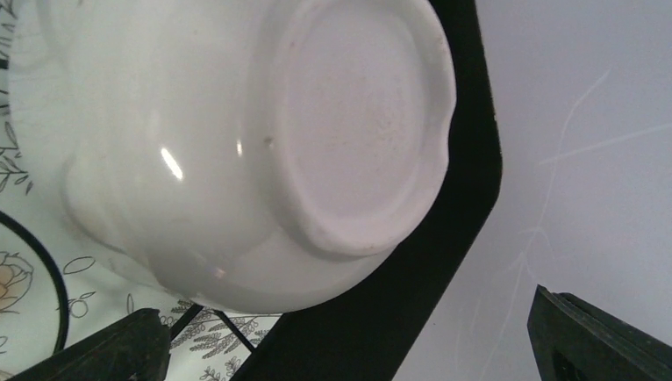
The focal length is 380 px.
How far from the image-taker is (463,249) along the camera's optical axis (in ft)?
0.434

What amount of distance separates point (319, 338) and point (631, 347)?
3.46 inches

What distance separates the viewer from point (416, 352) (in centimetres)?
19.9

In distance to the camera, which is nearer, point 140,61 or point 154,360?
point 140,61

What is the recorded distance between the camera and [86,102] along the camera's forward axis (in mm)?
65

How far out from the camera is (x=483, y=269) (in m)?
0.187

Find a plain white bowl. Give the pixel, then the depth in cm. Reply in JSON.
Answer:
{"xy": [229, 128], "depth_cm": 6.2}

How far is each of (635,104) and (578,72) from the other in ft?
0.096

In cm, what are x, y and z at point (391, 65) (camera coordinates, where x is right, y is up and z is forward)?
(1.2, 2.7, 8.3)

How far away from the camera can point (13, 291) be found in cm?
10.3

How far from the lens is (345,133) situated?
0.077 m

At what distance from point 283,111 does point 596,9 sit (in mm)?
195

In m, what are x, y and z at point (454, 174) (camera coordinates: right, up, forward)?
(0.048, 0.007, 0.153)

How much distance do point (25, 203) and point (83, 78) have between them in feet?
0.192

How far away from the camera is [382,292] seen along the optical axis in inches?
5.17

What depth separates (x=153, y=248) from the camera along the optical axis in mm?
72

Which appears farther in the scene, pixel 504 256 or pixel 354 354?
pixel 504 256

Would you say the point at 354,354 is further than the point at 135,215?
Yes
